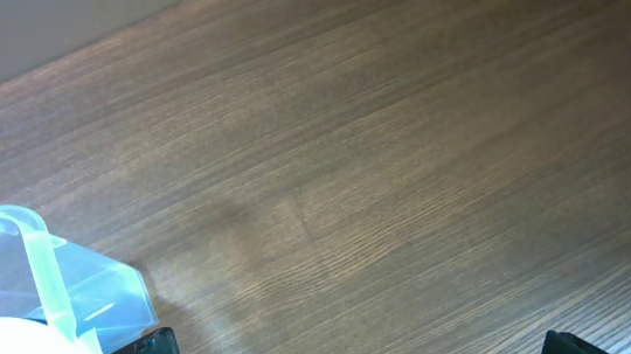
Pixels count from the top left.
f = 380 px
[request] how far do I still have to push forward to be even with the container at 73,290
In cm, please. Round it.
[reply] 14
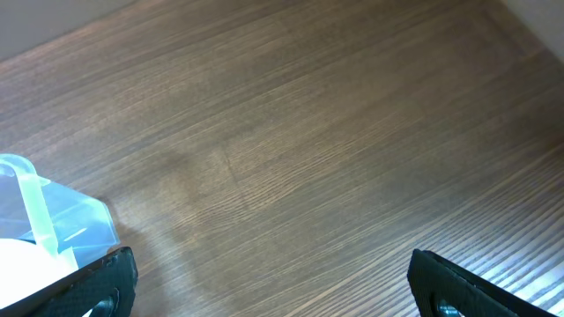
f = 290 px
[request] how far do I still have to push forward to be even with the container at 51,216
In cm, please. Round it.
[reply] 13
